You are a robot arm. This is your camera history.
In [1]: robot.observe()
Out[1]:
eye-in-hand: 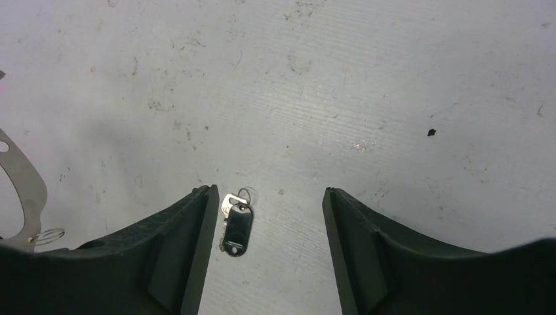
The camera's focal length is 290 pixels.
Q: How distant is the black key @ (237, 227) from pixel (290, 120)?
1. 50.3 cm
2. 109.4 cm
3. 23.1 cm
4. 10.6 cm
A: 4.
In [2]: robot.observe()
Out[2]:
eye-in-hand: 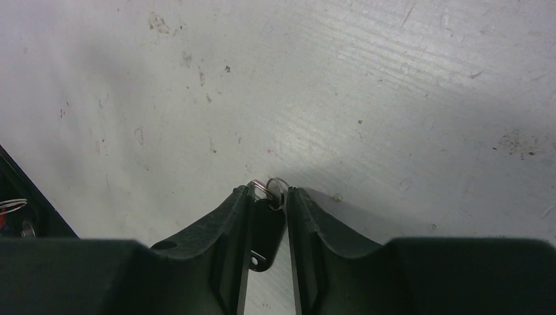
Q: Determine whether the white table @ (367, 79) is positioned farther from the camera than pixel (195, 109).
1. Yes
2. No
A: 2.
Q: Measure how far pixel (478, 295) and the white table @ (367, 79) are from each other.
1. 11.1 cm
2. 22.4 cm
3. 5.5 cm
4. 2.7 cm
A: 1.
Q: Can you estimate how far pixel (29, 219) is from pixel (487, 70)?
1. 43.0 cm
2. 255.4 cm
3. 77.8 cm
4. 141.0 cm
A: 1.
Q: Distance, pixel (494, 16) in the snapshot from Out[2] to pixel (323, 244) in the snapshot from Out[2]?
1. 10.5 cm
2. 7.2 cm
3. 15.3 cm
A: 1.
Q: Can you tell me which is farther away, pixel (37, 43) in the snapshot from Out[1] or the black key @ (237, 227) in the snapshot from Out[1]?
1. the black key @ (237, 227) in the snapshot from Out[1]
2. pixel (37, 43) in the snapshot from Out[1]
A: 2.
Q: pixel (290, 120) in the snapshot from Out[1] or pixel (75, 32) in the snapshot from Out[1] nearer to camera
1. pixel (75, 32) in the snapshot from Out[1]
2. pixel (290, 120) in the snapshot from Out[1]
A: 2.
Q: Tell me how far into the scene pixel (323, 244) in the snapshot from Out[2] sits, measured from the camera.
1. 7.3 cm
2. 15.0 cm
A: 1.
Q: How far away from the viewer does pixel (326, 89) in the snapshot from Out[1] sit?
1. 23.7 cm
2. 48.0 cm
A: 1.
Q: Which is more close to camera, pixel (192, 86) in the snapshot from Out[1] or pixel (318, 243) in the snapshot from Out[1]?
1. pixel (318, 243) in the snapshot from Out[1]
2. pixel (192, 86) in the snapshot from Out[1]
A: 1.
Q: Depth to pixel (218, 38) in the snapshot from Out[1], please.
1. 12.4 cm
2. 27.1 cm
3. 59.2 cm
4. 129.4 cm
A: 2.
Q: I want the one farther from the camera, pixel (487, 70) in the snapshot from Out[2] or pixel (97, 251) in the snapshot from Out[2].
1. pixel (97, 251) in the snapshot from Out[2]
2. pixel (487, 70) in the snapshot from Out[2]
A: 2.
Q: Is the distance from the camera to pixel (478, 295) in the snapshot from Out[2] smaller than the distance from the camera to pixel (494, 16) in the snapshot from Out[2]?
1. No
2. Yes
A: 2.
